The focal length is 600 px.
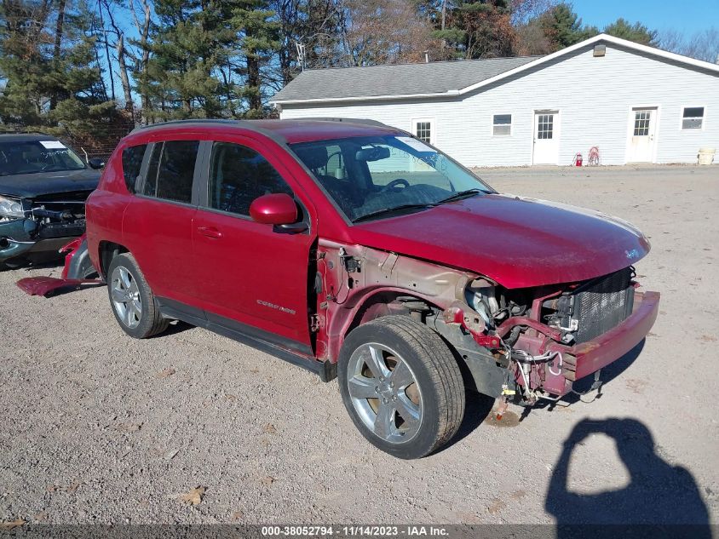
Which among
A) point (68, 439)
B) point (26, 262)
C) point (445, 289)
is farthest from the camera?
point (26, 262)

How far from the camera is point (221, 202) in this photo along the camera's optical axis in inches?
176

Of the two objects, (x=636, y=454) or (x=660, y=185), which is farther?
(x=660, y=185)

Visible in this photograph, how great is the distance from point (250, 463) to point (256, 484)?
23 cm

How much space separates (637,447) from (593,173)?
19324 mm

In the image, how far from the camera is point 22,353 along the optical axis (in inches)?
215

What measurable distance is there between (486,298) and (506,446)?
101 cm

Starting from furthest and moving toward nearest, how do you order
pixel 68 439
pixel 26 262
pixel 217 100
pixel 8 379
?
1. pixel 217 100
2. pixel 26 262
3. pixel 8 379
4. pixel 68 439

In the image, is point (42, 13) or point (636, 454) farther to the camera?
point (42, 13)

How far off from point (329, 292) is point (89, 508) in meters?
1.81

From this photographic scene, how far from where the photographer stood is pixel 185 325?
20.1 feet

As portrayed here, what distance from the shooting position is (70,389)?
15.5ft

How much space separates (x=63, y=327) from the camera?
6181 millimetres

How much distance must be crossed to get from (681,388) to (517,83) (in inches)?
897

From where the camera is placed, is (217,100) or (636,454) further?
(217,100)

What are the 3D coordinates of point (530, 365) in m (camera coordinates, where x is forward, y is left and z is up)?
(3.29, -0.93, -0.52)

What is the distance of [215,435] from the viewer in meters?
3.98

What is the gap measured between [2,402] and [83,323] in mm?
1824

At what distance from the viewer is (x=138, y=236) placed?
5.21 meters

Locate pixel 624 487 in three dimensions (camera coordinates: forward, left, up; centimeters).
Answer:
(330, -145, -119)

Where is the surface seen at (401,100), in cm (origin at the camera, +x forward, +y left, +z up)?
(2647, -185, 744)

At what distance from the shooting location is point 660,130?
943 inches

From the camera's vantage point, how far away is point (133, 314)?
224 inches
